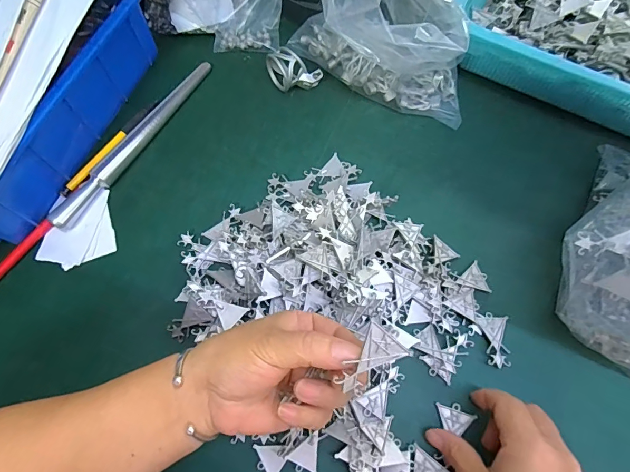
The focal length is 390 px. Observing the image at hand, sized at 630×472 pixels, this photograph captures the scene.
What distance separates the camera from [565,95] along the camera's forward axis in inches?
15.98

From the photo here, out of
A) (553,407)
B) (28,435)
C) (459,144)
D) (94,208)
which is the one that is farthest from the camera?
(459,144)

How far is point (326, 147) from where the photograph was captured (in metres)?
0.412

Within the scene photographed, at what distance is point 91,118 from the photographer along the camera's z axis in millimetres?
381

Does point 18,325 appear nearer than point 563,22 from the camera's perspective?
Yes

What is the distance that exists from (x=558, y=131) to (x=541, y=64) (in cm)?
7.4

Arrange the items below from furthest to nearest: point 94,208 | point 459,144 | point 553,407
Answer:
point 459,144
point 94,208
point 553,407

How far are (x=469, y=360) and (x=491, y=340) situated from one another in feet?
0.087

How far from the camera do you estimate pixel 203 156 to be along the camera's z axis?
0.405 metres

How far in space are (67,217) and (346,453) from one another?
1.086 ft

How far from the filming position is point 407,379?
330mm

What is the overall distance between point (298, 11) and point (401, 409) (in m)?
0.434

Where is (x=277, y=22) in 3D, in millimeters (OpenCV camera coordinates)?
(-46, -253, 457)

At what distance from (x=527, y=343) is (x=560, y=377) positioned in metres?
0.033

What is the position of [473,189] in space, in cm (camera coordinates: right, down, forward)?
(15.5, -4.6, 39.4)

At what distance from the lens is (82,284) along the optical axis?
1.163 ft

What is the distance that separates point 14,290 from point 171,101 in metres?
0.246

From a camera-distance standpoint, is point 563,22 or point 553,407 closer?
point 553,407

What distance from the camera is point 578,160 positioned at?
1.338 ft

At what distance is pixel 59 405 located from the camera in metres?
0.235

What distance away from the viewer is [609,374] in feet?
1.090

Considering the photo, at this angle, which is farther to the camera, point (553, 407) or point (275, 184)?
point (275, 184)

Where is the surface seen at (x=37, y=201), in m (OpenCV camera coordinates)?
(-0.270, -0.034, 0.360)
